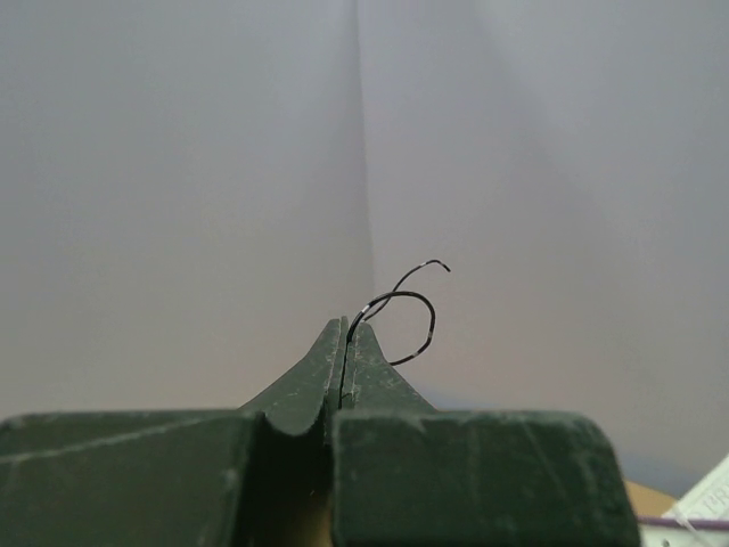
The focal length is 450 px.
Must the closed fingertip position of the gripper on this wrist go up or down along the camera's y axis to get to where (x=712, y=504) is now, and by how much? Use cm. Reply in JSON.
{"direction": "down", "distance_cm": 16.9}

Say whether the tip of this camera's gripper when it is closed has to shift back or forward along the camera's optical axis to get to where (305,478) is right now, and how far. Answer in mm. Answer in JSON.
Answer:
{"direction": "back", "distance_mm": 96}

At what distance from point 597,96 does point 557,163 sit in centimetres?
11.4

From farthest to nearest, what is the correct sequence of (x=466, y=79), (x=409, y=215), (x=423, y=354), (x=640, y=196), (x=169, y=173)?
1. (x=423, y=354)
2. (x=409, y=215)
3. (x=466, y=79)
4. (x=640, y=196)
5. (x=169, y=173)

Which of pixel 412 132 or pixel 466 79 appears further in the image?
pixel 412 132

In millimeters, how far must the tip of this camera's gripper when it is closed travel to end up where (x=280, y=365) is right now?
741

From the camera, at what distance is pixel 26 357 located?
51.0cm

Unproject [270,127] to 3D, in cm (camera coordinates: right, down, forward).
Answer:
(-16.2, -25.4, 73.9)

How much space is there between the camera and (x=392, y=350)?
1.09 meters

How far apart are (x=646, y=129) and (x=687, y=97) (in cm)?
6.0

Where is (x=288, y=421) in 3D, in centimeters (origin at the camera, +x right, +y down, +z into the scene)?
(-1.2, 2.2, 7.0)

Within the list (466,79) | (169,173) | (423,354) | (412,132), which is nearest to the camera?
(169,173)

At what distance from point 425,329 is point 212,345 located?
48.0cm

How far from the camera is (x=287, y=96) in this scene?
757mm

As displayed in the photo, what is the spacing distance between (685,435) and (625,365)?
0.15 m

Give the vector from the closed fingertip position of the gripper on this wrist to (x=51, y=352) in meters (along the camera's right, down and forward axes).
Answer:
(-0.375, 0.072, 0.382)

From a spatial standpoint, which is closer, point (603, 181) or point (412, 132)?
point (603, 181)

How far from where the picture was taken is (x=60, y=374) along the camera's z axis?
0.54m

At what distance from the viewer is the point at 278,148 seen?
29.92 inches

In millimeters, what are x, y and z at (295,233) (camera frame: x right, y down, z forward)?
(-133, -86, 826)

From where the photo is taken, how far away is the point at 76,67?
1.656ft

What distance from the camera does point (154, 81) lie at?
0.57 metres

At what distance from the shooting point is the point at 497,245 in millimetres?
850

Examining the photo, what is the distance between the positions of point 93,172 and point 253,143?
0.25 m

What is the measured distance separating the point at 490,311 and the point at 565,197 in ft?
0.88

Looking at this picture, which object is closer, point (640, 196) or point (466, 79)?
point (640, 196)

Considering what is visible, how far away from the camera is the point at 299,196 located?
0.82 metres
